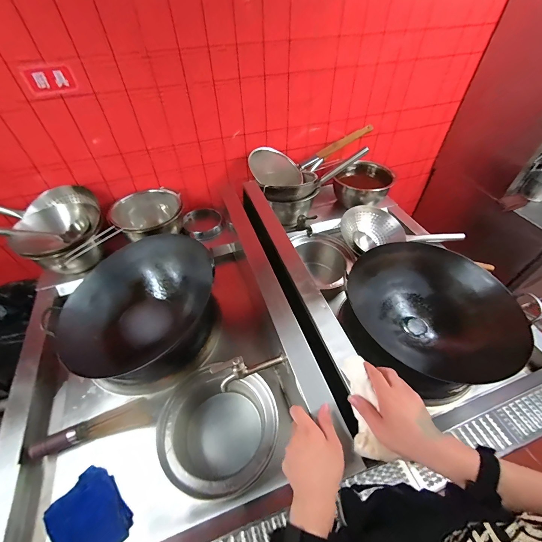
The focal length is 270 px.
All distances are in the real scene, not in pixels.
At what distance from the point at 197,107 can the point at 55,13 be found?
451 mm

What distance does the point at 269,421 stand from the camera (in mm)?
724

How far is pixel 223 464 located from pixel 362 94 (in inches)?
63.18

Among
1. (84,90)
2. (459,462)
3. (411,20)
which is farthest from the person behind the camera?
(411,20)

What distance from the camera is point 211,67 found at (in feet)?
3.29

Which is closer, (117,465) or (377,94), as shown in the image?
(117,465)

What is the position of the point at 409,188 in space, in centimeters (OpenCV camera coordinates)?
(91.3, -54.2, 178.1)

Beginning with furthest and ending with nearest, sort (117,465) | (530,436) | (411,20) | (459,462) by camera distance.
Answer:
(530,436) > (411,20) > (117,465) > (459,462)

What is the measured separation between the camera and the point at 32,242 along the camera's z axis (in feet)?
3.15

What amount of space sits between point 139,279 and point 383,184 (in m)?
1.30

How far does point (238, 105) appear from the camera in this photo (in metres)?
1.12

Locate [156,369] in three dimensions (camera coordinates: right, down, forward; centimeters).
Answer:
(-32.9, 28.5, 78.1)

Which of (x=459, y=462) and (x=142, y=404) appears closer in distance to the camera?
(x=459, y=462)

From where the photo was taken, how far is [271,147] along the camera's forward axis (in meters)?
1.28

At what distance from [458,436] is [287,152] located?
1.73 meters

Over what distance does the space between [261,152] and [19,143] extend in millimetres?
884

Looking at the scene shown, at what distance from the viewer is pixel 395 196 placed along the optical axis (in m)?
1.83

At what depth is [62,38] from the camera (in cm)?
81.7

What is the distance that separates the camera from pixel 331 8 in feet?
3.39

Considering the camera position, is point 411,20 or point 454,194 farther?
point 454,194

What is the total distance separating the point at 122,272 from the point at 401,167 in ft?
5.38

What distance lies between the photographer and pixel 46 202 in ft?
3.32

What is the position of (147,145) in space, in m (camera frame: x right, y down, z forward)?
(-0.498, -0.505, 1.092)
